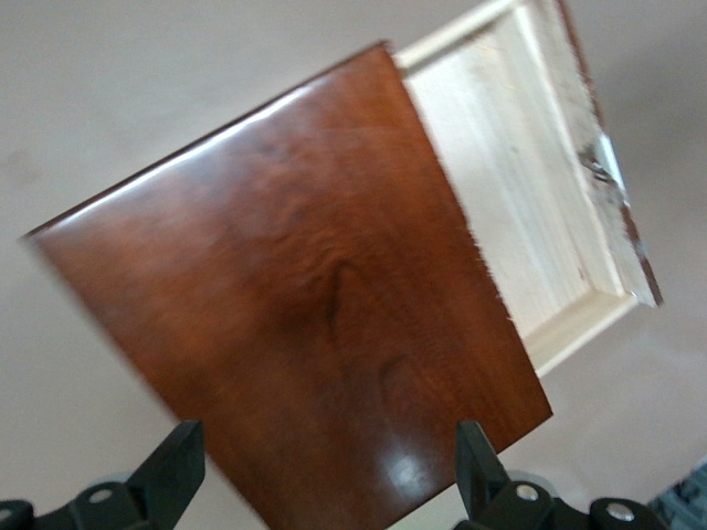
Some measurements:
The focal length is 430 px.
Q: Which sits closer to the camera, the point at (686, 18) or the point at (402, 230), in this frame?
A) the point at (402, 230)
B) the point at (686, 18)
A: A
Q: Would you say the point at (381, 292) lies more than 9 inches from where the camera is?
A) No
B) Yes
A: B
Q: Compared with the point at (252, 29), is the point at (230, 130) farther from the camera?
A) Yes
B) No
A: B
